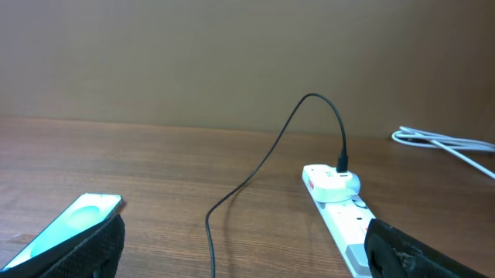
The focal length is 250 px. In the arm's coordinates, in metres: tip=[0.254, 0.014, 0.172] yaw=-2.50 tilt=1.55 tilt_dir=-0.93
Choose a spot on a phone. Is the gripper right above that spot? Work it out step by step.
Phone: pixel (95, 207)
Going straight down, the gripper lands: below the picture
Offset right in the picture ~ -0.212 m
Offset up in the picture ~ 0.208 m
Picture right, in the arm's axes = (cos(yaw), sin(yaw)) = (cos(-2.50), sin(-2.50)) = (-0.801, -0.598)
Picture up, in the arm's axes = (-sin(yaw), cos(yaw)) = (0.598, -0.801)
Move = offset right * picture right + offset up * picture up = -0.212 * (-0.801, -0.598) + 0.208 * (0.598, -0.801) = (0.294, -0.040) m
New position = tip + move = (0.254, 0.014) + (0.294, -0.040) = (0.548, -0.026) m
Length of the move = sqrt(0.294**2 + (-0.040)**2) = 0.297 m
Lined up (within 0.02 m)? 0.297 >= 0.02, so no
